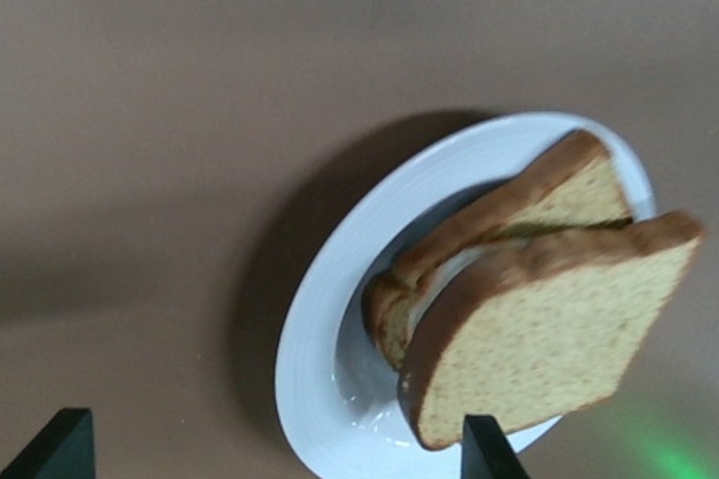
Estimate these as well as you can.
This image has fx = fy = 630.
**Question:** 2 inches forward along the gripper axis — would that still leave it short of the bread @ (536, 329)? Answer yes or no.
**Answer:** Yes.

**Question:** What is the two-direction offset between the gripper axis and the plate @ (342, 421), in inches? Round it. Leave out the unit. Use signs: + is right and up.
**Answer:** (+1, -2)

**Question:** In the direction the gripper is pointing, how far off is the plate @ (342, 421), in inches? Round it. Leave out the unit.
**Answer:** 5

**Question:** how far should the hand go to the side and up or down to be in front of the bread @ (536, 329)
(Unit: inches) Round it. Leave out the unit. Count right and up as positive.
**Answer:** (+4, +0)

